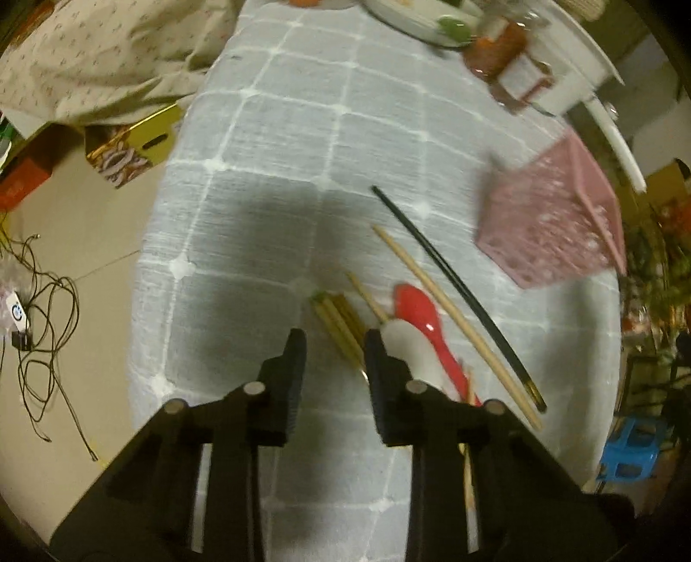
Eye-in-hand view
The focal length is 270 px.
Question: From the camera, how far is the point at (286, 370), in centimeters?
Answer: 8.7 centimeters

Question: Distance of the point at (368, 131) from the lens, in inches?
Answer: 7.0 inches

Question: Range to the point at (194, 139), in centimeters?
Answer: 14.9 centimeters

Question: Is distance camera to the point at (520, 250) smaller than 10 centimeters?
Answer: No

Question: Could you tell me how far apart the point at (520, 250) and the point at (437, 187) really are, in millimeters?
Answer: 77 millimeters

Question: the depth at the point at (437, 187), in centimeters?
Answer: 18.1 centimeters

